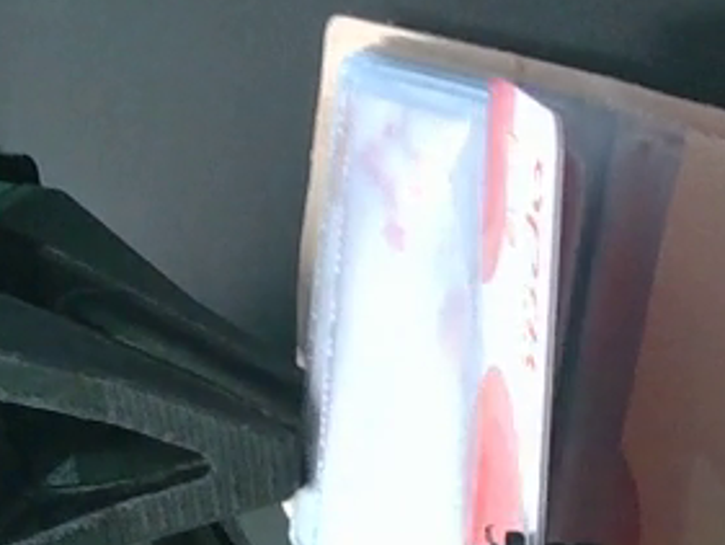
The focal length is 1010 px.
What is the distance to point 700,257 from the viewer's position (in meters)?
0.111

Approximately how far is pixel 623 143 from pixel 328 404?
7.8cm

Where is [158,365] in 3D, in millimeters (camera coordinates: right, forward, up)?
(-35, 185, -16)

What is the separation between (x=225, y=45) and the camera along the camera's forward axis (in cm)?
26.3

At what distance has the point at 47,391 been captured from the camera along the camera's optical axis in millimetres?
179

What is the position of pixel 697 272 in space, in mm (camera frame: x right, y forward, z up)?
(38, 111, 0)

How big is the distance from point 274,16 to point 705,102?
0.452 feet

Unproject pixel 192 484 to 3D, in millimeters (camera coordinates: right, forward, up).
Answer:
(-30, 188, -38)

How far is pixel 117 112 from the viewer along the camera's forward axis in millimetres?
353

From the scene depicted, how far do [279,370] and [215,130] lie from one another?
97 millimetres

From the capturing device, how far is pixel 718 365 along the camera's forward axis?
10.8 cm

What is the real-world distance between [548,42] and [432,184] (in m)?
0.027

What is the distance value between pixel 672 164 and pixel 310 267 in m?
0.099

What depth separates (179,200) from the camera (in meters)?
0.296

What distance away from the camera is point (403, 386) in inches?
6.10

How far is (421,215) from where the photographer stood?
15.0 cm

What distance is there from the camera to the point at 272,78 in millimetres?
237

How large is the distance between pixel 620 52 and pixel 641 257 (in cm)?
3.0
